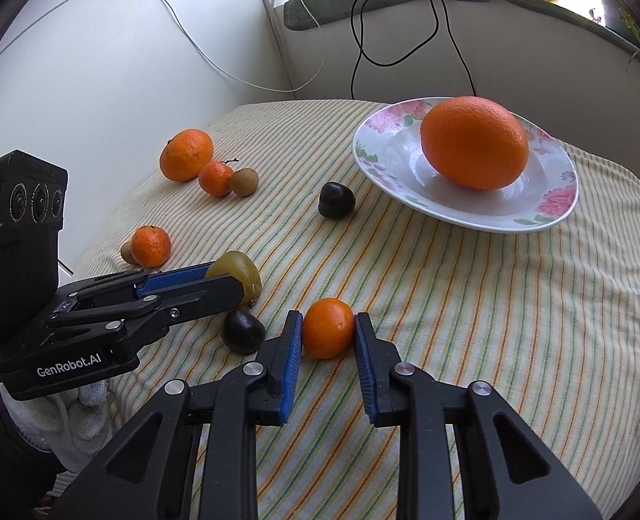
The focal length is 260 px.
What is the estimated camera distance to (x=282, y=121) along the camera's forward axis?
1.025 ft

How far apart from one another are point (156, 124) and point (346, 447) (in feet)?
1.59

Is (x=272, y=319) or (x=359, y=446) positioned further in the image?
(x=272, y=319)

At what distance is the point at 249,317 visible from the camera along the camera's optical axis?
128 mm

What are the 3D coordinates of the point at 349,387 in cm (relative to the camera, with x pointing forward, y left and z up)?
(10.9, -1.3, -5.9)

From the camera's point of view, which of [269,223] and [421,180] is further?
[269,223]

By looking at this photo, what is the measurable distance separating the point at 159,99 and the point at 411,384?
49.1 cm

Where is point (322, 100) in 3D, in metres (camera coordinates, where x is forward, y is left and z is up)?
(0.328, -0.003, 0.232)

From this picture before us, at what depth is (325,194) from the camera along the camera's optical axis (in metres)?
0.17

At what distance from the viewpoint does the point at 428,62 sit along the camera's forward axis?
0.33m

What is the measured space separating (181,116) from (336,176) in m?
0.35

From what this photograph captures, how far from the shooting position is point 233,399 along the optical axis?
6.4 cm

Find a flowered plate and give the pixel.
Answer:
[555, 215]

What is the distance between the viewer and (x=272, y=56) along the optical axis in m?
0.45

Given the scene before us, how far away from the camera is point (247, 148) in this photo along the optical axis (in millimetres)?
294

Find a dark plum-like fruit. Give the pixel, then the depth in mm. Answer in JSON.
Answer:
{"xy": [243, 331], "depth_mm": 124}

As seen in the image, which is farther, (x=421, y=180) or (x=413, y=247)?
(x=421, y=180)

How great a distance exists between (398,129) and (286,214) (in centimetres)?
12.4

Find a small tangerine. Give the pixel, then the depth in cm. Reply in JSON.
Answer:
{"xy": [328, 328], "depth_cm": 10.9}

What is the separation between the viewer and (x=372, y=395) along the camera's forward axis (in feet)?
0.23
